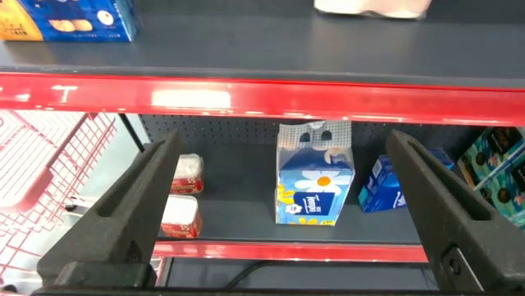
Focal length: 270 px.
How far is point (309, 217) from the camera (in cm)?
58.8
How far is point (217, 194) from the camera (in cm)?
67.8
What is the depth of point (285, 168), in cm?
47.4
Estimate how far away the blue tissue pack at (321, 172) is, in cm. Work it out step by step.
True size: about 13.5 cm
Edges: (277, 171), (353, 173)
Size in pixels = sqrt((353 - 277)^2 + (173 - 171)^2) = 76 px
Distance = focal length * true size / size in pixels = 270 * 13.5 / 76 = 48.0 cm
